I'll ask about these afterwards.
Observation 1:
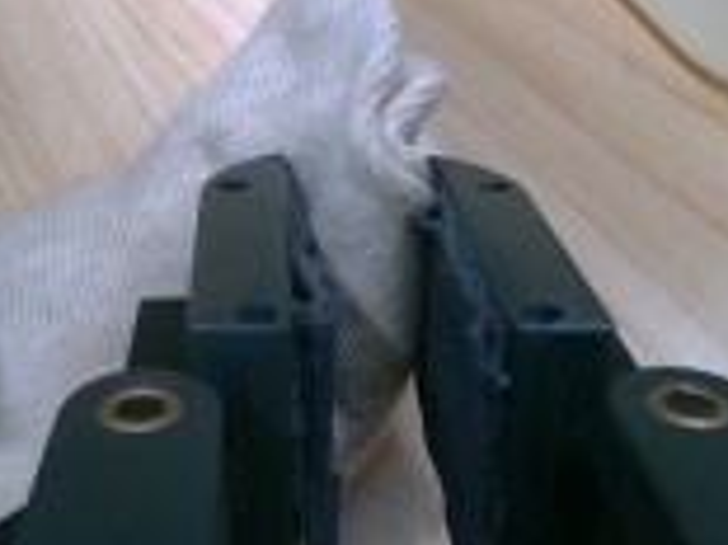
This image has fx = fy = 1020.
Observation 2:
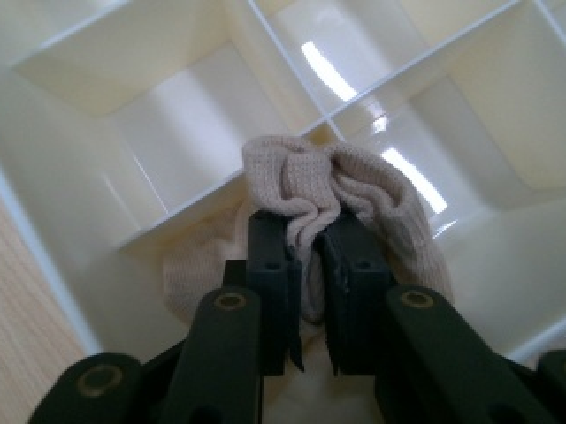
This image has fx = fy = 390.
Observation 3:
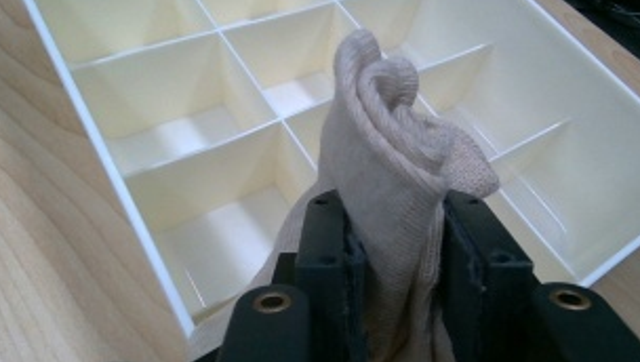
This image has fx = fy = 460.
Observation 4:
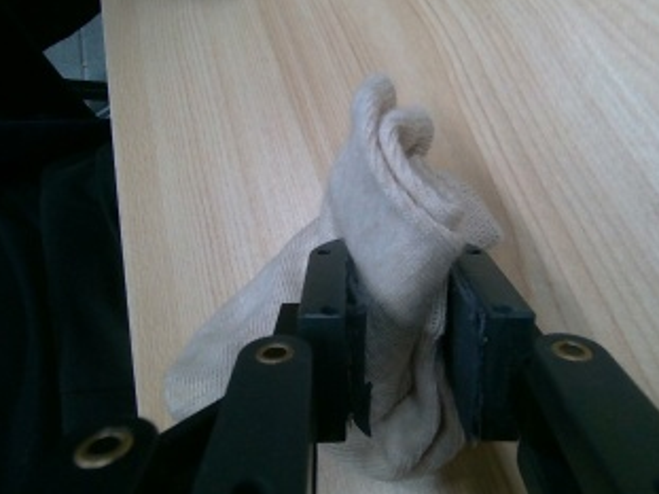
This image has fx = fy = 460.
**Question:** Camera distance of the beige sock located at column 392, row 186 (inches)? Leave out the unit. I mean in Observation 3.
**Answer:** 3.5

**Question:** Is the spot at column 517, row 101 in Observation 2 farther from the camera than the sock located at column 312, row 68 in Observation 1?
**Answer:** yes

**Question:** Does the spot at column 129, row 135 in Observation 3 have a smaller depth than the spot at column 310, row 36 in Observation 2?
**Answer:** no

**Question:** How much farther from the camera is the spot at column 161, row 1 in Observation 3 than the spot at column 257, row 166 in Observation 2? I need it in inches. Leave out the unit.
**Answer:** 6.8

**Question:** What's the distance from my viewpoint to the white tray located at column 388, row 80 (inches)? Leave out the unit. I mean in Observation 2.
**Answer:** 4.0

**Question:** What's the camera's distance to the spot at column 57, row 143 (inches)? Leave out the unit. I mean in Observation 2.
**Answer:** 3.9

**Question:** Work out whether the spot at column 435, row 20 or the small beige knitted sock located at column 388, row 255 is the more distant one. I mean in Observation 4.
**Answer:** spot at column 435, row 20

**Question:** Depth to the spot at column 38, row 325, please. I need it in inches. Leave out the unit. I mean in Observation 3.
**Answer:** 7.2

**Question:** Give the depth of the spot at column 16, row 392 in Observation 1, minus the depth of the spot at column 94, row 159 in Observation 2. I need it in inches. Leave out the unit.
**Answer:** -1.2

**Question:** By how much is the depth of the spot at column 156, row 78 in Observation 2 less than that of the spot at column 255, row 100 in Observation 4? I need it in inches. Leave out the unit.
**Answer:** 1.4

